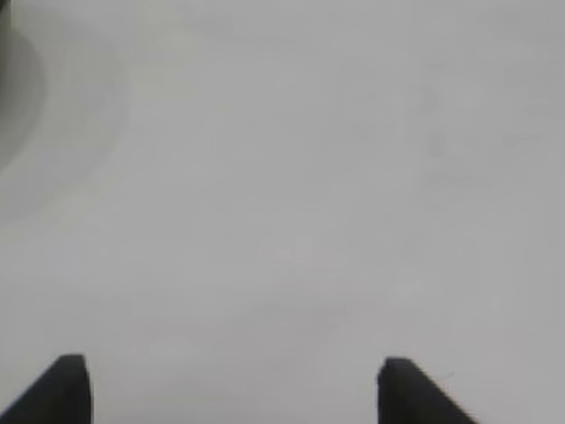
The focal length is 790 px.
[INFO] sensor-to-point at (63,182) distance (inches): 16.6
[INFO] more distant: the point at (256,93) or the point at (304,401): point at (256,93)
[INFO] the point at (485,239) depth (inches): 15.9
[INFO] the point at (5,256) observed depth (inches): 15.3
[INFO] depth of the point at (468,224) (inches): 16.1
